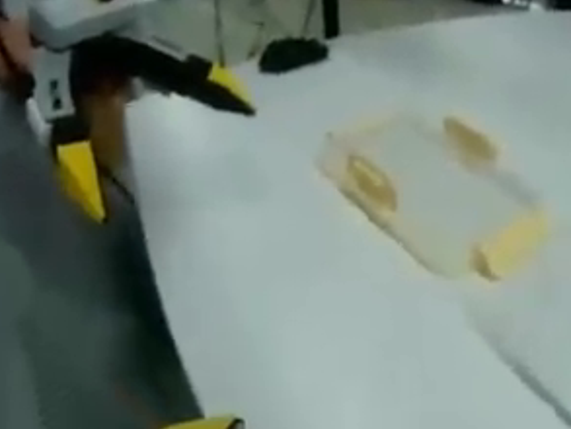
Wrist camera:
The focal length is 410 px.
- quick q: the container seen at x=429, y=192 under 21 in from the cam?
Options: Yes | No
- Yes
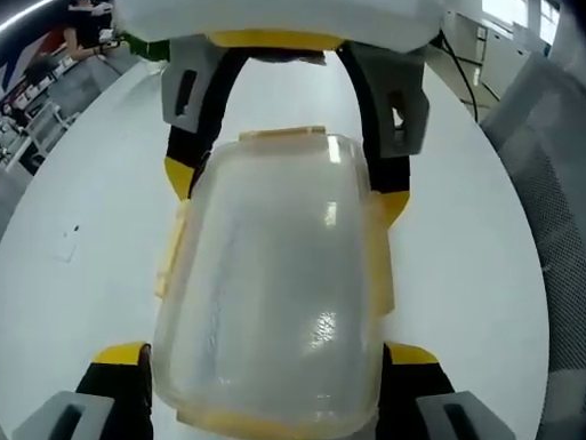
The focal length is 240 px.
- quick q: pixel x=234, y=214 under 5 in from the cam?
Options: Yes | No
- No
